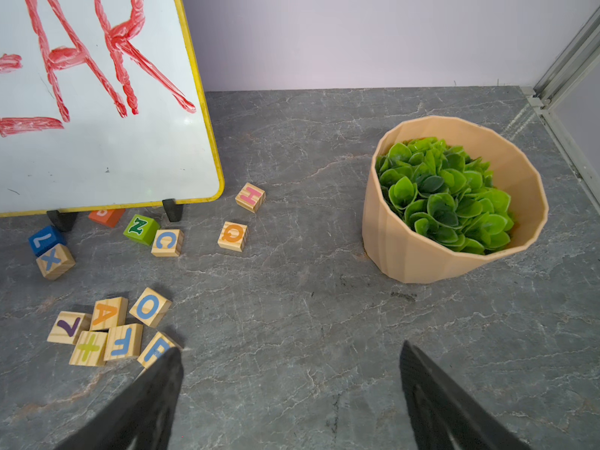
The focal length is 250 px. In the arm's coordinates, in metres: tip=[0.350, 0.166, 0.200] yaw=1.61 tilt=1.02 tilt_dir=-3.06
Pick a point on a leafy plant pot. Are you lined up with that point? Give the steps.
Leafy plant pot: pixel (414, 260)
Going straight down, the gripper lands at: (301, 378)
Gap right in the image ≈ 0.099 m
Gap up in the image ≈ 0.080 m
Image right, in the arm's axes = (cos(yaw), sin(yaw)) = (cos(1.61), sin(1.61)) = (-0.039, 0.999)
Image up, in the arm's axes = (-sin(yaw), cos(yaw)) = (-0.999, -0.039)
Move = gap right · image right + gap up · image up = 0.099 · (-0.039, 0.999) + 0.080 · (-0.999, -0.039) = (-0.084, 0.096) m
New position = tip + move = (0.350, 0.166) + (-0.084, 0.096) = (0.266, 0.262) m
Length of the move = √((-0.084)² + 0.096²) = 0.128 m
Lined up (within 0.02 m)? 0.128 ≥ 0.02, so no
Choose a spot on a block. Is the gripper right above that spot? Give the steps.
Block: pixel (149, 310)
Going straight down, the gripper lands at: (301, 378)
Gap right in the image ≈ -0.166 m
Gap up in the image ≈ 0.059 m
Image right, in the arm's axes = (cos(yaw), sin(yaw)) = (cos(1.61), sin(1.61)) = (-0.039, 0.999)
Image up, in the arm's axes = (-sin(yaw), cos(yaw)) = (-0.999, -0.039)
Move = gap right · image right + gap up · image up = -0.166 · (-0.039, 0.999) + 0.059 · (-0.999, -0.039) = (-0.052, -0.168) m
New position = tip + move = (0.350, 0.166) + (-0.052, -0.168) = (0.298, -0.002) m
Length of the move = √((-0.052)² + (-0.168)²) = 0.176 m
Lined up (within 0.02 m)? 0.176 ≥ 0.02, so no
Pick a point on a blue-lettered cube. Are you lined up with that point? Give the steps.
Blue-lettered cube: pixel (49, 236)
Going straight down, the gripper lands at: (301, 378)
Gap right in the image ≈ -0.322 m
Gap up in the image ≈ 0.143 m
Image right, in the arm's axes = (cos(yaw), sin(yaw)) = (cos(1.61), sin(1.61)) = (-0.039, 0.999)
Image up, in the arm's axes = (-sin(yaw), cos(yaw)) = (-0.999, -0.039)
Move = gap right · image right + gap up · image up = -0.322 · (-0.039, 0.999) + 0.143 · (-0.999, -0.039) = (-0.130, -0.327) m
New position = tip + move = (0.350, 0.166) + (-0.130, -0.327) = (0.220, -0.161) m
Length of the move = √((-0.130)² + (-0.327)²) = 0.352 m
Lined up (within 0.02 m)? 0.352 ≥ 0.02, so no
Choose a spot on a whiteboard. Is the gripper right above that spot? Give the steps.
Whiteboard: pixel (47, 88)
Going straight down, the gripper lands at: (301, 378)
Gap right in the image ≈ -0.252 m
Gap up in the image ≈ 0.231 m
Image right, in the arm's axes = (cos(yaw), sin(yaw)) = (cos(1.61), sin(1.61)) = (-0.039, 0.999)
Image up, in the arm's axes = (-sin(yaw), cos(yaw)) = (-0.999, -0.039)
Move = gap right · image right + gap up · image up = -0.252 · (-0.039, 0.999) + 0.231 · (-0.999, -0.039) = (-0.221, -0.261) m
New position = tip + move = (0.350, 0.166) + (-0.221, -0.261) = (0.129, -0.095) m
Length of the move = √((-0.221)² + (-0.261)²) = 0.342 m
Lined up (within 0.02 m)? 0.342 ≥ 0.02, so no
